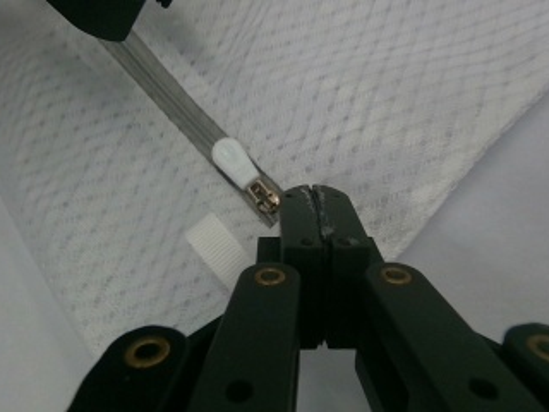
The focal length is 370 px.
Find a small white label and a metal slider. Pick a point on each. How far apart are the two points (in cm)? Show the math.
Small white label: pixel (211, 241), depth ≈ 10.7 cm
Metal slider: pixel (265, 196), depth ≈ 11.2 cm
Gap across the image ≈ 2.0 cm
Depth gap = 11.2 - 10.7 = 0.5 cm
Straight-line distance = sqrt(gap across the image^2 + depth gap^2) = sqrt(2.0^2 + 0.5^2) = 2.1 cm
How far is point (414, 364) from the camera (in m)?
0.051
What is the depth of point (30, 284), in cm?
13.7
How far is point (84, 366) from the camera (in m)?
0.120
